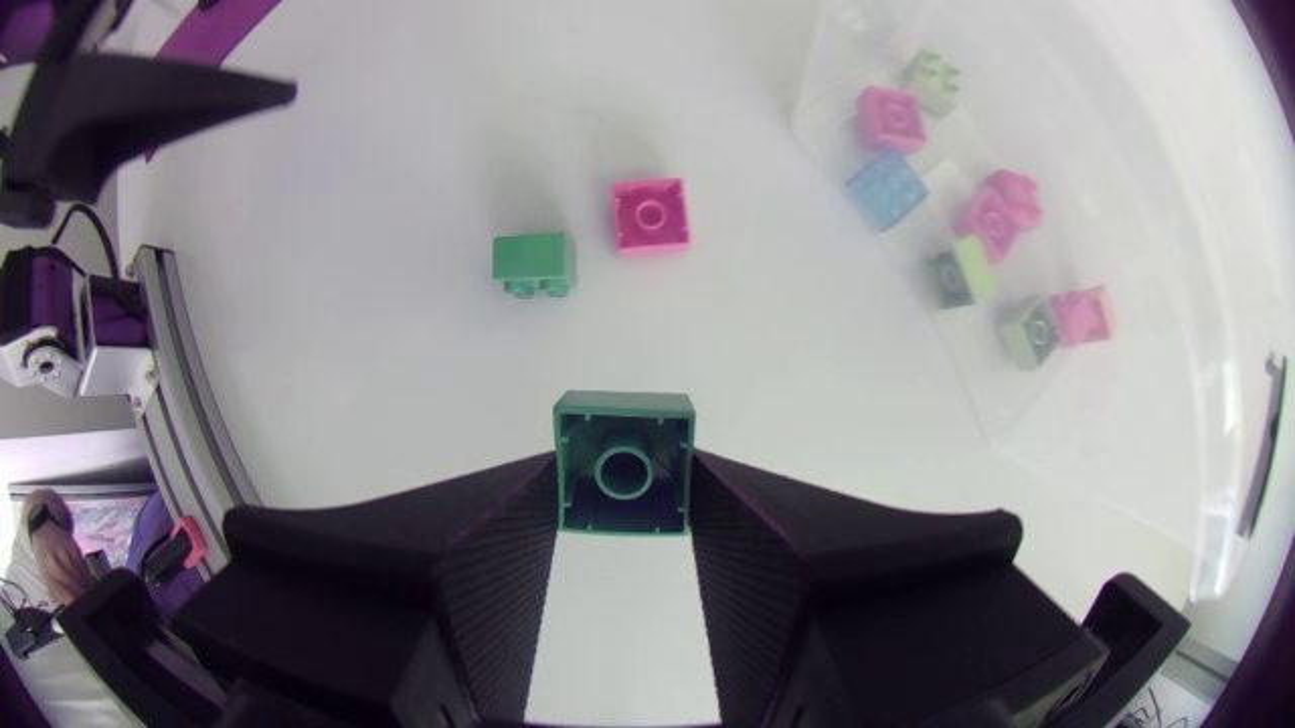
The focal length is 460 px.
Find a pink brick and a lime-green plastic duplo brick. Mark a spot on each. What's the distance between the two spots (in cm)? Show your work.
Pink brick: at (887, 104), depth ~ 19.8 cm
Lime-green plastic duplo brick: at (533, 255), depth ~ 18.7 cm
Difference across the image ~ 20.4 cm
Depth difference = 19.8 - 18.7 = 1.1 cm
Straight-line distance = sqrt(difference across the image**2 + depth difference**2) = sqrt(20.4**2 + 1.1**2) = 20.4 cm
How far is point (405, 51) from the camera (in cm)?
22.9
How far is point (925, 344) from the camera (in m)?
0.207
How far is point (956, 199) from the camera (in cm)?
20.9
